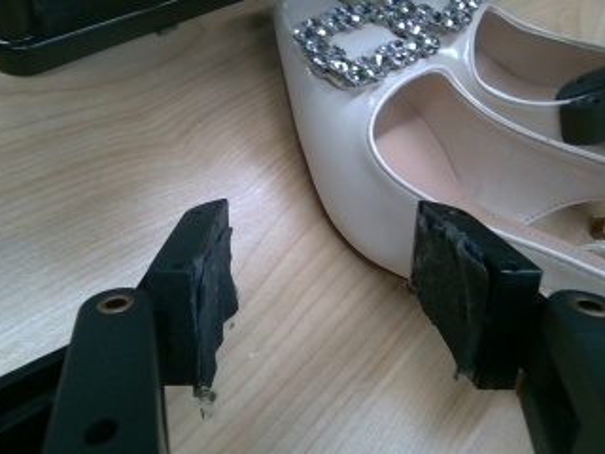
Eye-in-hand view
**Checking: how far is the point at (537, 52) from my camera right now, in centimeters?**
22.8 cm

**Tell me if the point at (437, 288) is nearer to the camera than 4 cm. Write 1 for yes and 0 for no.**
0

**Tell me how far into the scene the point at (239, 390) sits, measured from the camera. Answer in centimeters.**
13.7 cm

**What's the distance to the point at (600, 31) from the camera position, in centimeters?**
35.8 cm

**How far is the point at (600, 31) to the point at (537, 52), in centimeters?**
19.2 cm

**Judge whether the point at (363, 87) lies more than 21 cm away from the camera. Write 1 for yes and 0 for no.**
0

